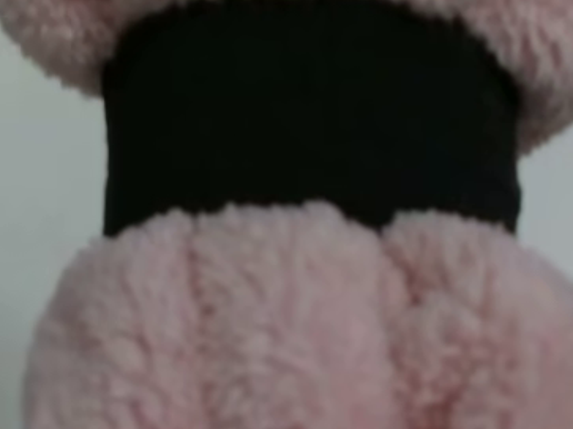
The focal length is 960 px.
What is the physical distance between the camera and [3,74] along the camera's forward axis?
432 mm

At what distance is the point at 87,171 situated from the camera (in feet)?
1.349

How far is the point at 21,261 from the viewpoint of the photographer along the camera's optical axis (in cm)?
39.3

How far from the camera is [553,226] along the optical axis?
0.400 m

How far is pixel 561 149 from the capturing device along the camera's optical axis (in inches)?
16.38

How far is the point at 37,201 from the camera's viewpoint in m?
0.405

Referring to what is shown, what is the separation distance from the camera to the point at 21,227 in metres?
0.399

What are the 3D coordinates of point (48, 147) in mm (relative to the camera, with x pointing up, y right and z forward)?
(29, -104, 416)

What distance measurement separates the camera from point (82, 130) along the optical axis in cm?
42.0

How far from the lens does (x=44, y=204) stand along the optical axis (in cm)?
40.4
